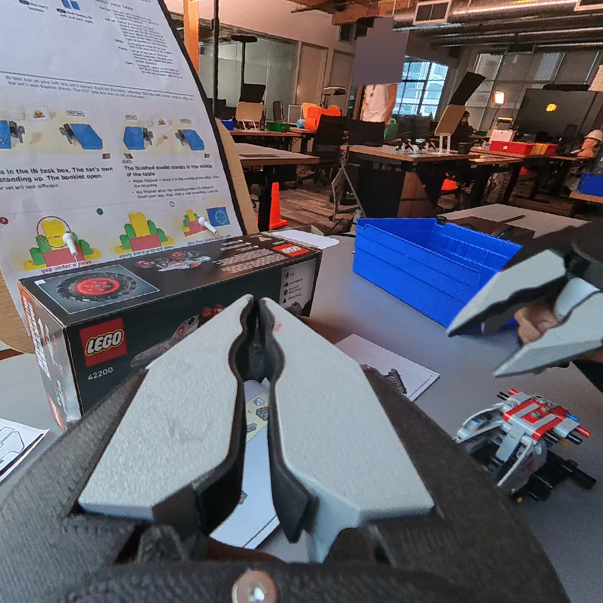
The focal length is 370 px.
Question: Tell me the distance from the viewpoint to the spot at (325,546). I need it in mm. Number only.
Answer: 70

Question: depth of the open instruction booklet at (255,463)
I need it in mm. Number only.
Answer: 300

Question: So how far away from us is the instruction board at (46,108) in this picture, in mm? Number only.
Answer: 348

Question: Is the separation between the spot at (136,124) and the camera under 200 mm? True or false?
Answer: False

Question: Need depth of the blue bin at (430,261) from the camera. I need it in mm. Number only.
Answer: 598

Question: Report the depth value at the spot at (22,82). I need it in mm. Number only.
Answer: 338

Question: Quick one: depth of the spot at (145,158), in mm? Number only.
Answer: 417

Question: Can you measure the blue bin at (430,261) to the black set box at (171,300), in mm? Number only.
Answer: 440

